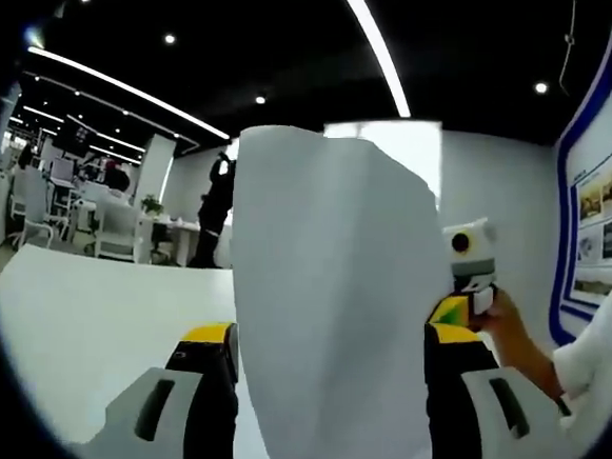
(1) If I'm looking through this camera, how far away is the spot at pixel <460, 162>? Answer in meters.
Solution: About 2.004 m.
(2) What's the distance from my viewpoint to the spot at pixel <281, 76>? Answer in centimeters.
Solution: 253.6 cm from the camera.
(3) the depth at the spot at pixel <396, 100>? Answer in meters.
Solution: I'd estimate 1.924 m.
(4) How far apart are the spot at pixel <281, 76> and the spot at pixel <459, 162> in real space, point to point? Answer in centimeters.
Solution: 257.2 cm or so.
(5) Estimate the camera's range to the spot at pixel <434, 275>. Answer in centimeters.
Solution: I'd say 14.4 cm.
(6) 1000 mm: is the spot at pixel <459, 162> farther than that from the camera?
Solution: Yes.
